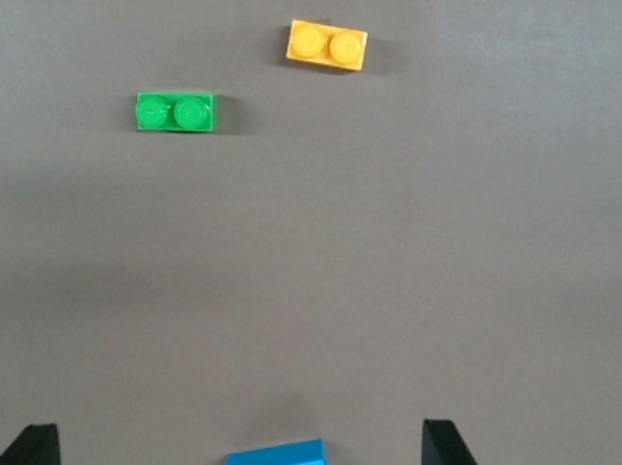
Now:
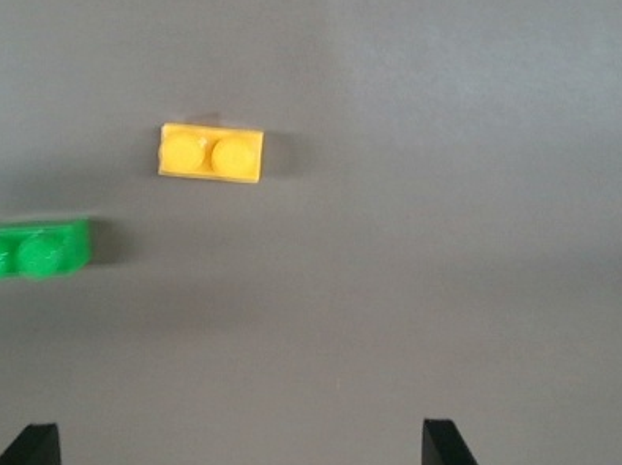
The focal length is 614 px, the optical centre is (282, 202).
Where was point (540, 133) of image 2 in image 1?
[583, 55]
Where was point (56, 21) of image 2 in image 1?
out of view
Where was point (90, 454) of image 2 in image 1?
[203, 283]
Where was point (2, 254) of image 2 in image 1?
[165, 106]
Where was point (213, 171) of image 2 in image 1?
[330, 57]
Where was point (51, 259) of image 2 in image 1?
[202, 113]
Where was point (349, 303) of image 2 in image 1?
[418, 179]
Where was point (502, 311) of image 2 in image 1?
[539, 197]
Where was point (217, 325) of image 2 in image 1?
[312, 188]
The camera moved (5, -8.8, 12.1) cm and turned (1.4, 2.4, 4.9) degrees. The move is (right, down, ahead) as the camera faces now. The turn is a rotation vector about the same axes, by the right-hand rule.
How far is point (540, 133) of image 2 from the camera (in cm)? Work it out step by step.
Same point in image 1: (583, 55)
Lens distortion: small
With the camera's turn undone = (583, 55) rotated by (-1.4, -2.4, -4.9) degrees = (538, 50)
Disparity in y = 50 − 133 = -83 px
Pixels from centre = 50 − 202 = -152 px
Depth = (focal length × move down − pixels from centre × move ahead) ÷ disparity = (614 × (-8.8) − (-152) × 12.1) ÷ (-83) = (-5403.2 − (-1839.2)) ÷ (-83) = -3564 ÷ (-83) = 42.9 cm
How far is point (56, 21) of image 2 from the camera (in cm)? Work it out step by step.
Same point in image 1: out of view, so can't triangulate
Depth by eye ≈ 40.3 cm
